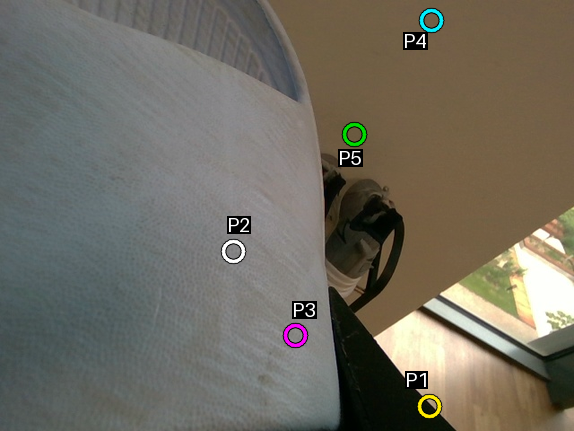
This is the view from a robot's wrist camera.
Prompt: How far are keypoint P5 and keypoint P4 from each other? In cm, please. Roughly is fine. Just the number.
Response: 13

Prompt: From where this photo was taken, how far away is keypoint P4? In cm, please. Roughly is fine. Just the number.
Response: 31

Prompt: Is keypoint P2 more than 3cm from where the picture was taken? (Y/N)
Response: Y

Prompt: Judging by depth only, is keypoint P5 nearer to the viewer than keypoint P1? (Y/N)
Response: N

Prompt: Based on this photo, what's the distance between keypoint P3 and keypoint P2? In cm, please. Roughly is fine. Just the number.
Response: 2

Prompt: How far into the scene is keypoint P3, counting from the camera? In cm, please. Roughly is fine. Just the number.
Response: 7

